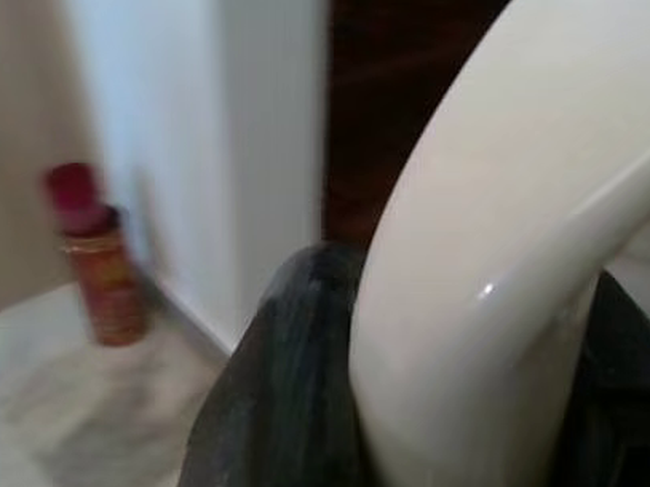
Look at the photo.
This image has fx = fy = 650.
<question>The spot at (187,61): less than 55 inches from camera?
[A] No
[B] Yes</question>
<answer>B</answer>
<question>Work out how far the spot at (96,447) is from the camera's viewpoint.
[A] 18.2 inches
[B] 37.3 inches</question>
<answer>B</answer>
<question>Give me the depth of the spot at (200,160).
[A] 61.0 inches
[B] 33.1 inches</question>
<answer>B</answer>
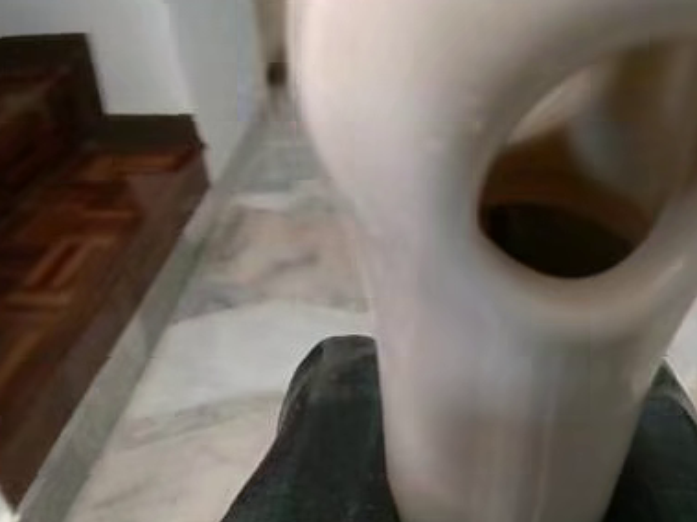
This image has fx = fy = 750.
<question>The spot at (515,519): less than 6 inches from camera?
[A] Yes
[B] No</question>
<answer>A</answer>
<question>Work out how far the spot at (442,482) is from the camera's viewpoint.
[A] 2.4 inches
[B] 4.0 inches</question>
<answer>A</answer>
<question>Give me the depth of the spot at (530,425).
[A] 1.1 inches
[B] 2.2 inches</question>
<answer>B</answer>
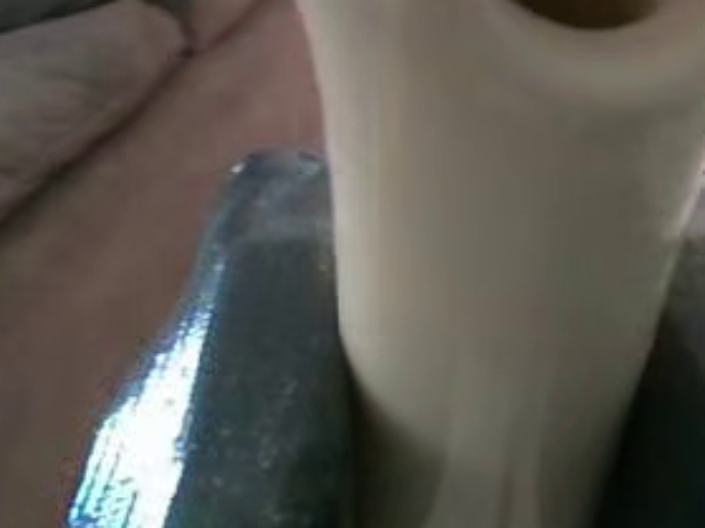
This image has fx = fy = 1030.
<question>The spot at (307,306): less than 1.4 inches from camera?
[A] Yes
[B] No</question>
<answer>B</answer>
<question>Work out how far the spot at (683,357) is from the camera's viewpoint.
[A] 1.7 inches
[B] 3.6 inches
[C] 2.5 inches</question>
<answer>C</answer>
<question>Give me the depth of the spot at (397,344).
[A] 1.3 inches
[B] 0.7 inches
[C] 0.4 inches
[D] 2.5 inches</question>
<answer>D</answer>
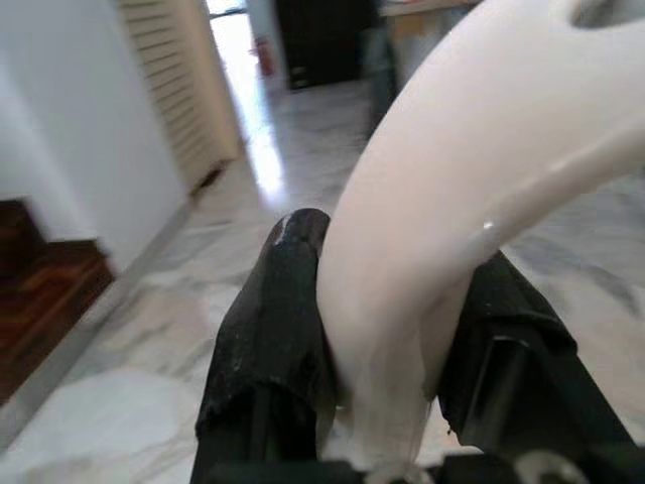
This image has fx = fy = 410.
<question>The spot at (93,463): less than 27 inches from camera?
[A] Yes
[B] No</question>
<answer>B</answer>
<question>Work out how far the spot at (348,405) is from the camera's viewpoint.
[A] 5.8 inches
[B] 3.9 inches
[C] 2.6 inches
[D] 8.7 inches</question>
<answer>C</answer>
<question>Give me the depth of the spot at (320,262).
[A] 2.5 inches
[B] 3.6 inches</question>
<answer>A</answer>
